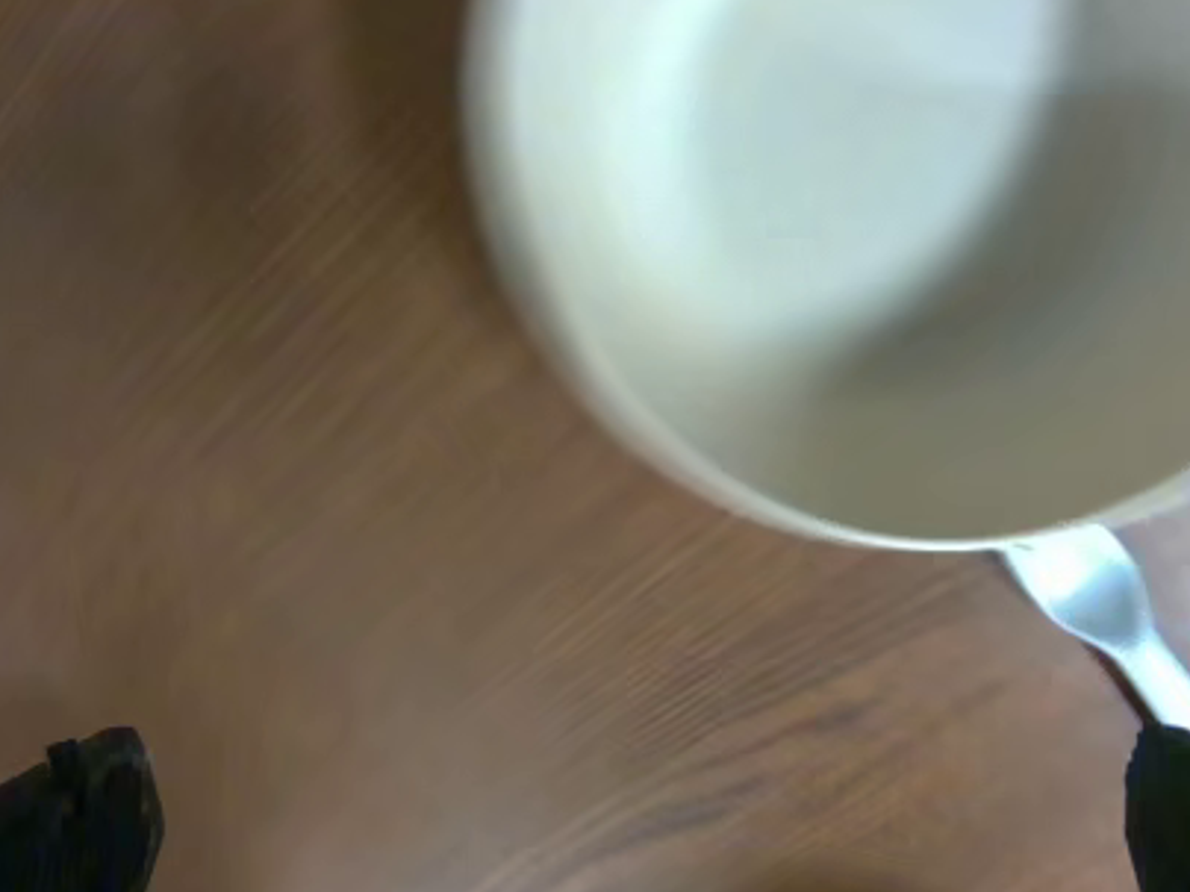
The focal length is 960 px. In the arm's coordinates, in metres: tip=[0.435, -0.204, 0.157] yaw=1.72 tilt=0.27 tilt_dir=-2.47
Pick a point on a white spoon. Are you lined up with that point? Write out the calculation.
White spoon: pixel (1076, 569)
Where the gripper would land: (706, 443)
Gap right in the picture ≈ 0.096 m
Gap up in the picture ≈ -0.030 m
Picture right, in the arm's axes = (cos(yaw), sin(yaw)) = (cos(1.72), sin(1.72)) = (-0.149, 0.989)
Picture up, in the arm's axes = (-sin(yaw), cos(yaw)) = (-0.989, -0.149)
Move = gap right × picture right + gap up × picture up = 0.096 × (-0.149, 0.989) + (-0.030) × (-0.989, -0.149) = (0.015, 0.099) m
New position = tip + move = (0.435, -0.204) + (0.015, 0.099) = (0.450, -0.105) m
Distance to move = √(0.015² + 0.099²) = 0.100 m
Lined up (within 0.02 m)? 0.100 ≥ 0.02, so no
